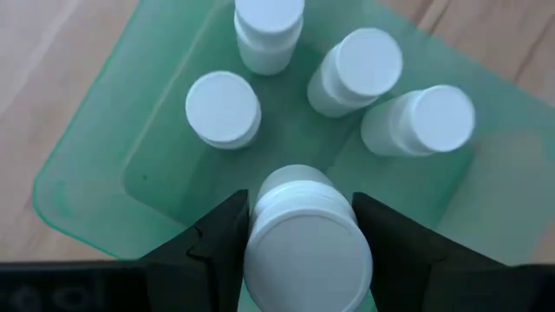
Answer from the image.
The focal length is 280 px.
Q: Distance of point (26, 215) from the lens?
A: The distance from the camera to point (26, 215) is 21.0 cm.
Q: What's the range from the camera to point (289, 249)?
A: In this image, the depth of point (289, 249) is roughly 8.3 cm.
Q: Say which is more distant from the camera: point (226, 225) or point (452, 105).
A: Between point (452, 105) and point (226, 225), the one that lies farther from the camera is point (452, 105).
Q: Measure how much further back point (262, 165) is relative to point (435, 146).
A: The camera's distance to point (262, 165) is greater than its distance to point (435, 146) by 6.6 cm.
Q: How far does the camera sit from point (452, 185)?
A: The camera is separated from point (452, 185) by 23.8 cm.
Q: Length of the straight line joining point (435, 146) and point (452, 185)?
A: In the real scene, point (435, 146) and point (452, 185) are separated by 10.2 cm, point to point.
